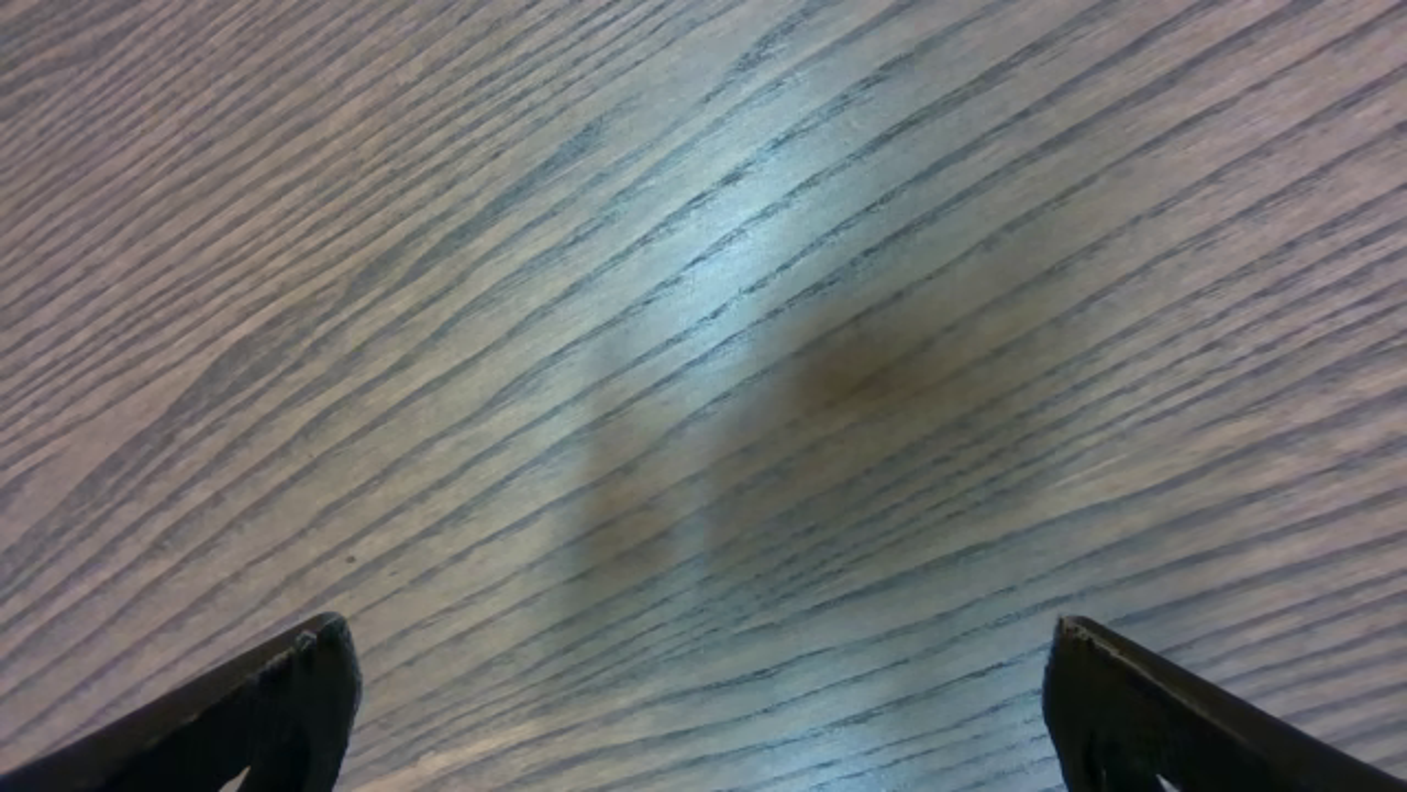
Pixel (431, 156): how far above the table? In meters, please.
0.000 m

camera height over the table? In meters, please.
0.161 m

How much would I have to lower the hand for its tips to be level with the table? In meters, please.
0.073 m

